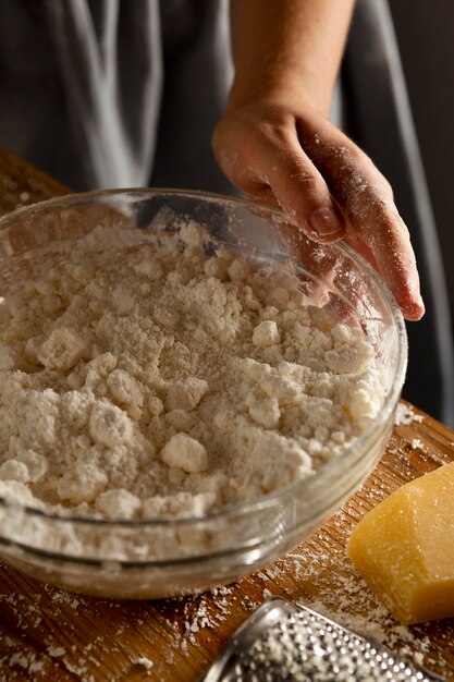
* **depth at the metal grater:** 0.79 metres
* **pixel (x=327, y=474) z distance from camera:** 0.76 metres
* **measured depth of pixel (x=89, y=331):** 0.90 metres
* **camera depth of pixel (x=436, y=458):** 0.96 metres
